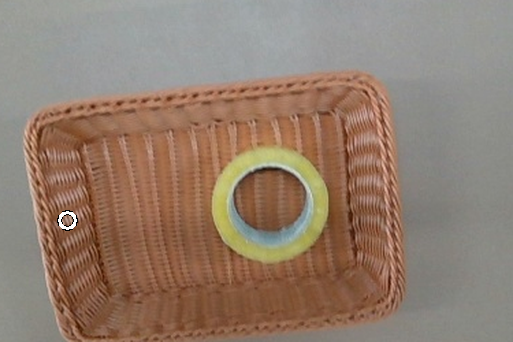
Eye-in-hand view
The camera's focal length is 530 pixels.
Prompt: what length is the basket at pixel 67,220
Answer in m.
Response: Approximately 0.331 m.

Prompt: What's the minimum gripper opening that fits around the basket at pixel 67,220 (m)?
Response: 0.235 m or so.

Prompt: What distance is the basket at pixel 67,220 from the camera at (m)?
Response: Around 0.510 m.

